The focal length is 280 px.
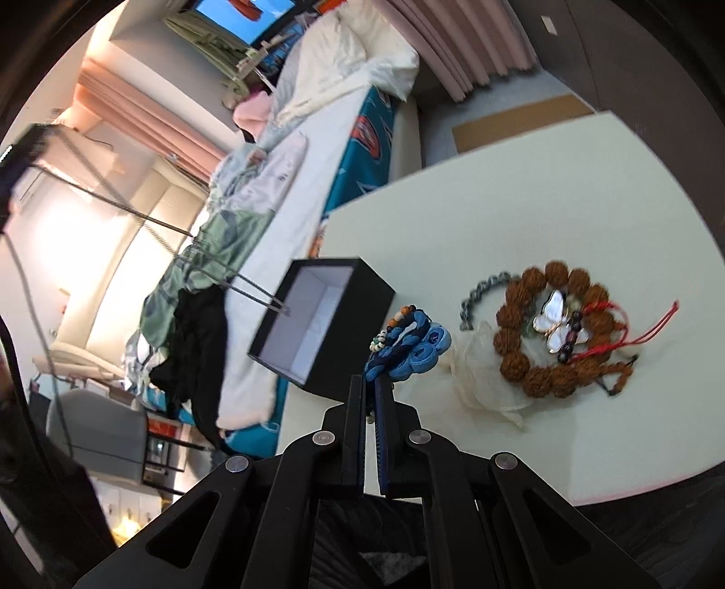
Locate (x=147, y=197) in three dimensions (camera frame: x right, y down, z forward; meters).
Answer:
(-1.864, -0.973, 1.685)

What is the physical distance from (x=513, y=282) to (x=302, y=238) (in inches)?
13.72

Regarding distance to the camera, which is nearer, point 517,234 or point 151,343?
point 517,234

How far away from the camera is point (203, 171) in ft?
6.191

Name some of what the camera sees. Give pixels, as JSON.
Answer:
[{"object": "blue bracelet", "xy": [408, 345]}, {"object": "black box", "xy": [324, 317]}]

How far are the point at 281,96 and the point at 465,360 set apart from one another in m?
1.857

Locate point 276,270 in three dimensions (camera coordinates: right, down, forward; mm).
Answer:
(-149, -69, 441)

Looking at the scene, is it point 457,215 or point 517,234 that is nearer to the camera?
point 517,234

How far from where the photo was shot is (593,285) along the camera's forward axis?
0.456 feet

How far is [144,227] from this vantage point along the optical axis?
1.655 m

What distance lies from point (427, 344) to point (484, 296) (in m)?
0.108

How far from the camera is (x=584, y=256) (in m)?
0.163

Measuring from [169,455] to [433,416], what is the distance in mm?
2125

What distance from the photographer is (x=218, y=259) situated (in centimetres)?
57.9

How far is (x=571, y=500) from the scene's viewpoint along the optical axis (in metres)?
0.102

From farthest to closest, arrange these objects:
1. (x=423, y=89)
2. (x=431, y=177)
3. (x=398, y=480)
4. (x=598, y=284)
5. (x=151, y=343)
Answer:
(x=423, y=89)
(x=151, y=343)
(x=431, y=177)
(x=598, y=284)
(x=398, y=480)

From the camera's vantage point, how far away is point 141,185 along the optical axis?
1.627m

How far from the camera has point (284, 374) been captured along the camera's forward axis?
224 mm
